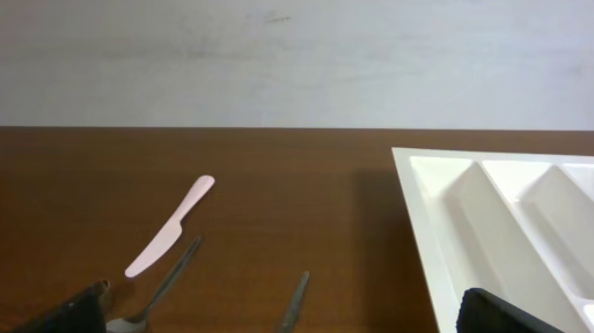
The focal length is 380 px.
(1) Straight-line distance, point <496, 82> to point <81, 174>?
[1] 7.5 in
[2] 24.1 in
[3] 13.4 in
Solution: 2
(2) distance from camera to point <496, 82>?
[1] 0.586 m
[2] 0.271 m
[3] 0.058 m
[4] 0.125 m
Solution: 1
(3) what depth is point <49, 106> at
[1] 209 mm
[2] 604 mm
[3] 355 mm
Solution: 2
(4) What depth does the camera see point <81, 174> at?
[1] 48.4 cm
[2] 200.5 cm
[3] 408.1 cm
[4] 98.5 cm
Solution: 1
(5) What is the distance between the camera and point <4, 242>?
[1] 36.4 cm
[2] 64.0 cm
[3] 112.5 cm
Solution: 1
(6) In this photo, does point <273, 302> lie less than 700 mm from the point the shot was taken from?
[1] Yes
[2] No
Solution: 1
